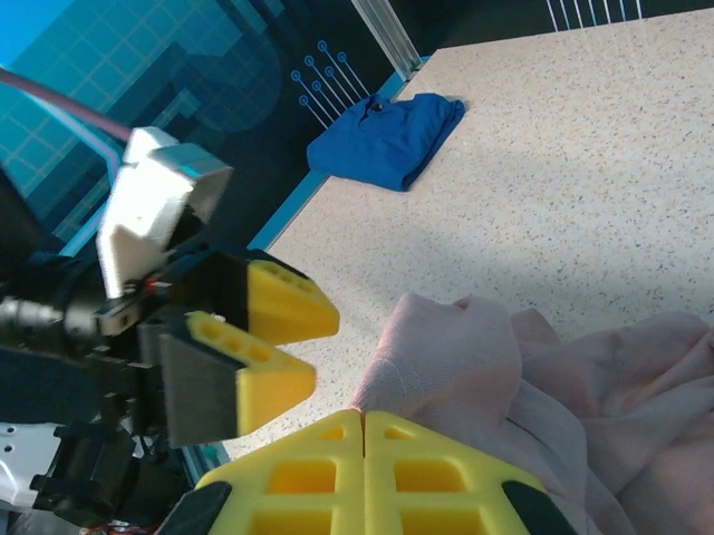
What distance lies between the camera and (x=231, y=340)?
0.190m

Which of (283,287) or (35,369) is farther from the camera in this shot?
(35,369)

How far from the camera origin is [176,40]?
64.9 cm

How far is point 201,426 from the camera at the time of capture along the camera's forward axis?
18.7 centimetres

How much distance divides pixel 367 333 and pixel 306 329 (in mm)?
227

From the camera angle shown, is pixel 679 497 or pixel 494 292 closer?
pixel 679 497

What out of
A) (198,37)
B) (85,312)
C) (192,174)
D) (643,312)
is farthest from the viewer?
(198,37)

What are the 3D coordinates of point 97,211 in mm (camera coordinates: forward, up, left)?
(657, 92, 396)

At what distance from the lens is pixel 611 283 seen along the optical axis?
1.148 feet

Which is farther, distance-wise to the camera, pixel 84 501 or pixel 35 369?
pixel 35 369

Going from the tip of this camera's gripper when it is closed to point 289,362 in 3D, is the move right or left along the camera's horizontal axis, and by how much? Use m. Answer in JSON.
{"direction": "left", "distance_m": 0.032}

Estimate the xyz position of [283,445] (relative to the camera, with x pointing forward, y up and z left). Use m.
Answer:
(0.075, -0.030, 0.013)

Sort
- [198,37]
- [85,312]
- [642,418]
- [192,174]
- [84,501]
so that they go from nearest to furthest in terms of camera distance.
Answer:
[192,174], [85,312], [642,418], [84,501], [198,37]

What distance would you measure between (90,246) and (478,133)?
1.947 ft

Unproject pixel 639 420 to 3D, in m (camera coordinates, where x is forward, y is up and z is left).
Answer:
(0.239, -0.082, -0.156)

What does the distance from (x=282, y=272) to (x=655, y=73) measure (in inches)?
17.76

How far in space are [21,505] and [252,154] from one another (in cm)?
56.9

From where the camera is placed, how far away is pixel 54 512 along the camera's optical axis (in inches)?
15.55

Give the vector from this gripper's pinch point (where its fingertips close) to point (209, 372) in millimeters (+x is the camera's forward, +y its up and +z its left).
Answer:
(85, -7, 62)

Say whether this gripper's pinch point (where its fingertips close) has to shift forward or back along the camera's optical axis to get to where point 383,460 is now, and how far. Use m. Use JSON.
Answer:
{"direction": "back", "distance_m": 0.024}

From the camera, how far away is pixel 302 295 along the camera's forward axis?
0.253 metres

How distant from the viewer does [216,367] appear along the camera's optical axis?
176 millimetres

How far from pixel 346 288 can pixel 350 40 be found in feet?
1.669

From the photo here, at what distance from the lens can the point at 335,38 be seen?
2.554ft

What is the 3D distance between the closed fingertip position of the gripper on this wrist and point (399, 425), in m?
0.013

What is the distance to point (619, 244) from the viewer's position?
36.6cm

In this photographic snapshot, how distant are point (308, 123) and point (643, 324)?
26.19 inches
